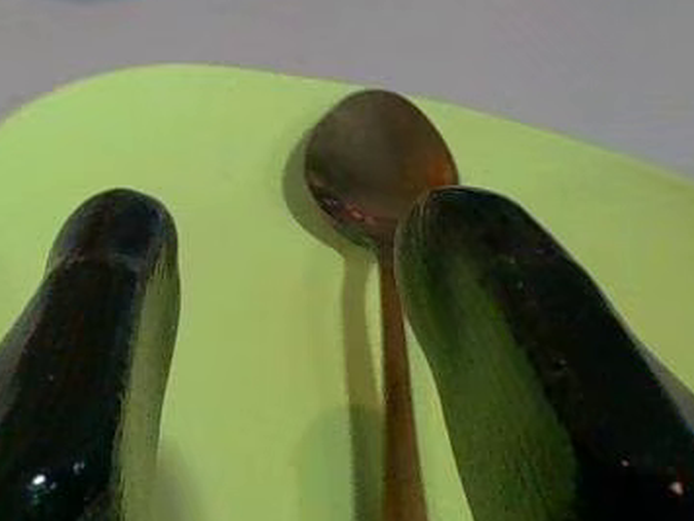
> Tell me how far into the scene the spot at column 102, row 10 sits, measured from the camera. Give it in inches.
approx. 11.0 inches
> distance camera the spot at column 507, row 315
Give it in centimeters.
approx. 7.7 centimeters
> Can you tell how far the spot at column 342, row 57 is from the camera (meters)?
approx. 0.263 meters
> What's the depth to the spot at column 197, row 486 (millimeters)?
approx. 130 millimeters
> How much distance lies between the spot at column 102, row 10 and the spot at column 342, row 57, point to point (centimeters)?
approx. 9.4 centimeters
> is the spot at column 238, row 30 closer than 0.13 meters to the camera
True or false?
false
